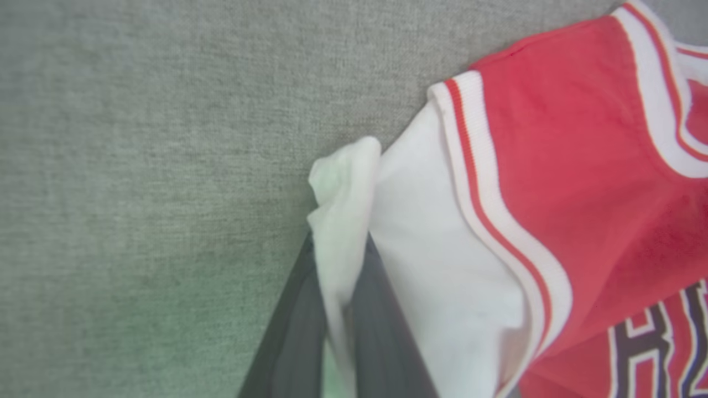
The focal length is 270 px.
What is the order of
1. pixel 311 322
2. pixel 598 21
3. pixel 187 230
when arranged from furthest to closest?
pixel 598 21, pixel 187 230, pixel 311 322

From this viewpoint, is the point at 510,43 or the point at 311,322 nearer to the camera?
the point at 311,322

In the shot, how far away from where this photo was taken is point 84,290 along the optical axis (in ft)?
0.263

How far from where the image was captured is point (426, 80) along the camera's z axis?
9.3 centimetres

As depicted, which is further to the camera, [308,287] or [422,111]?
[422,111]

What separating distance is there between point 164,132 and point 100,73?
23mm

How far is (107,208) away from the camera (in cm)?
7.8

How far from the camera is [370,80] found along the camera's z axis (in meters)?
0.089

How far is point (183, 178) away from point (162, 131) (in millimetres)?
15

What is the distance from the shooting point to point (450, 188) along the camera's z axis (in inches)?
3.86

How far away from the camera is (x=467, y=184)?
98 millimetres

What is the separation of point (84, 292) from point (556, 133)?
6.95 inches

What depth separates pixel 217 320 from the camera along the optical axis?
9.1 cm

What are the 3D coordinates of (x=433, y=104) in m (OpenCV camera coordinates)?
(0.028, -0.030, 0.094)

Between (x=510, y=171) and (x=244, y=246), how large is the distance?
0.100 metres

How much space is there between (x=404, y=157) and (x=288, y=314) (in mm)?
61

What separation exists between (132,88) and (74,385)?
3.97 inches

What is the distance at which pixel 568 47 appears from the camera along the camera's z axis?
0.336 ft

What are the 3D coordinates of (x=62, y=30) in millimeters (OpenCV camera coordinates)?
(-81, -45, 70)

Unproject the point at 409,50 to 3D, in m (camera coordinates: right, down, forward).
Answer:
(0.020, -0.048, 0.091)

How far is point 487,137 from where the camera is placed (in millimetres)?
98

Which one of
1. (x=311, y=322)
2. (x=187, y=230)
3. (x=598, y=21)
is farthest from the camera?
(x=598, y=21)

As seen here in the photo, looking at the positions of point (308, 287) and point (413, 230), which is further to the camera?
point (413, 230)
